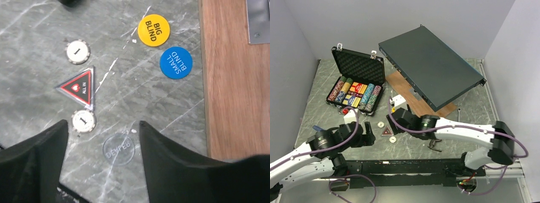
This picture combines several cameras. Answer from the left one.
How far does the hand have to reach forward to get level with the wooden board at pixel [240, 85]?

About 113 millimeters.

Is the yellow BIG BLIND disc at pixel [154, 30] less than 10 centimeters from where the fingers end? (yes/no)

No.

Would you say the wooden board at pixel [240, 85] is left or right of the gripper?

Right.

